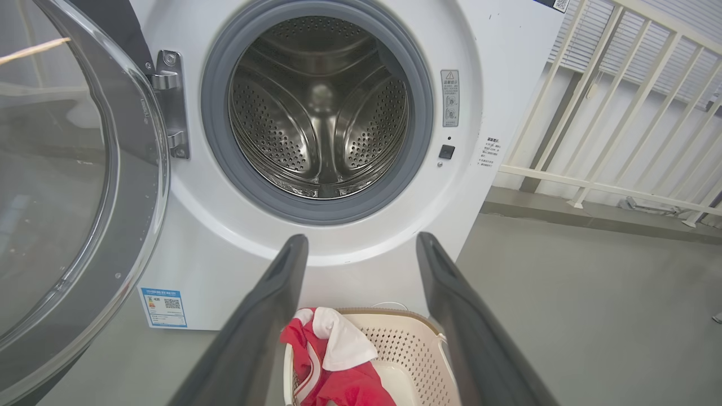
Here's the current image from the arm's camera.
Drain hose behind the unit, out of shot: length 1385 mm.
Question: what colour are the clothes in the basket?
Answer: Red and white

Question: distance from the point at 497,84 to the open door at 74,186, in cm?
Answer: 50.7 cm

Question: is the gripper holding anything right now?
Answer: No, the jaws are open with nothing between them.

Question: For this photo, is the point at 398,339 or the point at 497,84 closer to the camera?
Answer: the point at 497,84

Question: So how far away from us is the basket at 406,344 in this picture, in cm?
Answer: 55.8 cm

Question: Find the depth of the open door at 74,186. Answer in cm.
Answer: 23.4 cm

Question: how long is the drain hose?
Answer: The drain hose is 1385 mm long.

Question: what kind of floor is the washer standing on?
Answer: It's standing on a smooth, plain grey floor.

